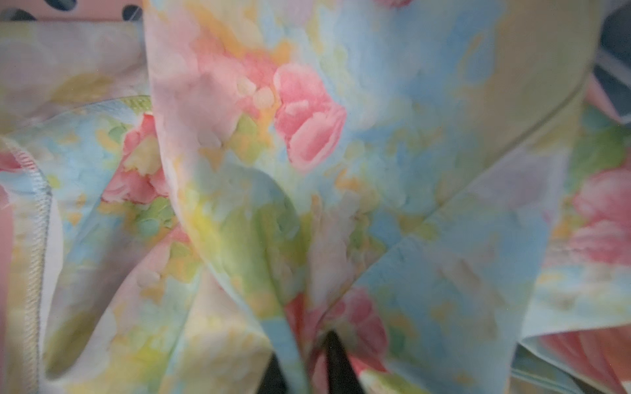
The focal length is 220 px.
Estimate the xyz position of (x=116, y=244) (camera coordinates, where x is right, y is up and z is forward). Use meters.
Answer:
(-0.092, -0.014, 0.106)

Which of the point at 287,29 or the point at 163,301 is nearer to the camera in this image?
the point at 287,29

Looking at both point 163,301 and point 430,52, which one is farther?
point 163,301

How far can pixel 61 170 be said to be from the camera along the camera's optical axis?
0.328ft

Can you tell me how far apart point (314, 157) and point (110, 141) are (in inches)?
3.75

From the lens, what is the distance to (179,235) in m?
0.111

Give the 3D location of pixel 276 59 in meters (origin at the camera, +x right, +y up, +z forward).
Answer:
(-0.013, 0.057, 0.088)

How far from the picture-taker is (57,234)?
10.3 centimetres

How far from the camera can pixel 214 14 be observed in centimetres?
8.5

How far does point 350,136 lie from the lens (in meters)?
0.090

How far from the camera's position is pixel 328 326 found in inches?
3.66

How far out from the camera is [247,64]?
89 millimetres

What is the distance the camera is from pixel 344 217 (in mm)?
96

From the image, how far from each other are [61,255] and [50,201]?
2.4cm

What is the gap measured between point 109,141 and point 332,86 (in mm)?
104
